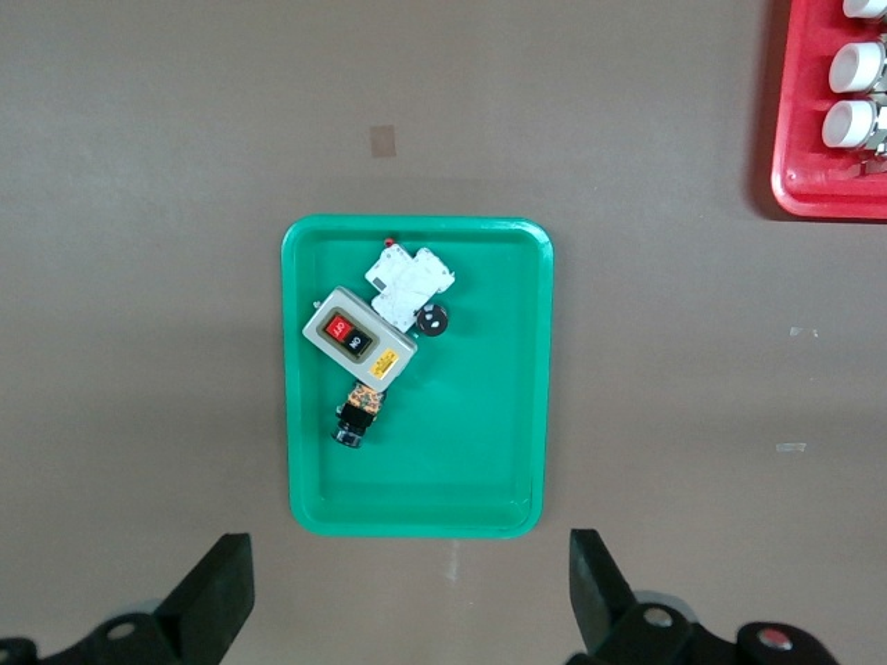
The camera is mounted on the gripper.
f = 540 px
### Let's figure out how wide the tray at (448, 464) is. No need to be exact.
26 cm

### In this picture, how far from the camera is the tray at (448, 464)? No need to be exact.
58 cm

